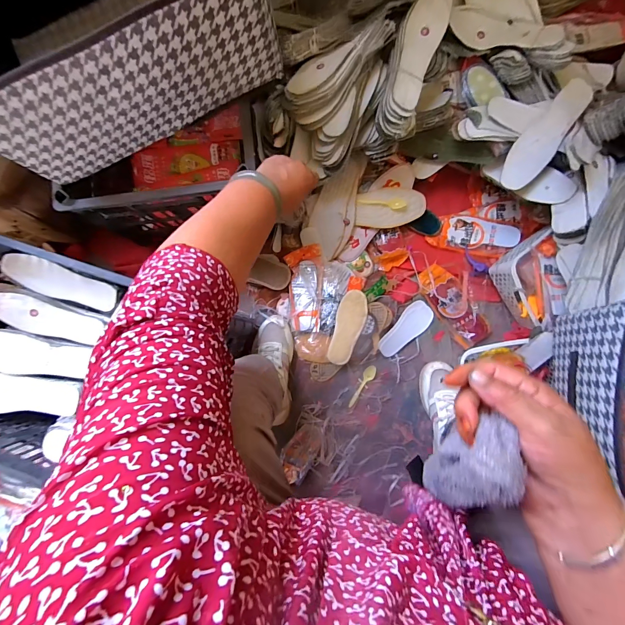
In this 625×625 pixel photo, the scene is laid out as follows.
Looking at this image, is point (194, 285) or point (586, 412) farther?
point (586, 412)

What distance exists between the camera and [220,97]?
49.3 cm

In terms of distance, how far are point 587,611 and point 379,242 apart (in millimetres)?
648

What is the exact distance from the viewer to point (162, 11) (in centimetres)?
36.0

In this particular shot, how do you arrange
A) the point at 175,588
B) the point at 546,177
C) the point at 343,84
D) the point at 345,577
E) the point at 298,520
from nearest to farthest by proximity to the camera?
the point at 175,588
the point at 345,577
the point at 298,520
the point at 343,84
the point at 546,177

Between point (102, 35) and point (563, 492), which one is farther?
point (102, 35)

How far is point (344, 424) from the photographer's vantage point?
743mm

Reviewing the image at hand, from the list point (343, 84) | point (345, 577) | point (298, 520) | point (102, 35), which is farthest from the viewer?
point (343, 84)

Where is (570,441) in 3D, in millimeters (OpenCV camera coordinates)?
(168, 84, 213)

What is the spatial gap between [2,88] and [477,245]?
831 mm

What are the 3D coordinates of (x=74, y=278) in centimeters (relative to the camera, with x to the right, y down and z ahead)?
(-45.4, -6.4, 62.4)

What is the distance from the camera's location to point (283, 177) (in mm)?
435

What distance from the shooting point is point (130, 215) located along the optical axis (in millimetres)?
661

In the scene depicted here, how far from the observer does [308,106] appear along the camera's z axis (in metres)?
0.591

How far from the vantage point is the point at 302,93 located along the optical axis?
0.581m

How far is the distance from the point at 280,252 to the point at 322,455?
1.545 ft

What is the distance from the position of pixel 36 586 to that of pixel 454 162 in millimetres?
845

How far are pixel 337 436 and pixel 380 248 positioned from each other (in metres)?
0.441

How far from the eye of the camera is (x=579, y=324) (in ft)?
1.739

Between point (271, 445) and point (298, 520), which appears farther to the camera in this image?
point (271, 445)

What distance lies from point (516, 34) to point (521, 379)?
73.8 cm

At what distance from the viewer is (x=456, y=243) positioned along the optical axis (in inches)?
29.96

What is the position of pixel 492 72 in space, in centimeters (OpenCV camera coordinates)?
(35.6, -47.4, 64.6)
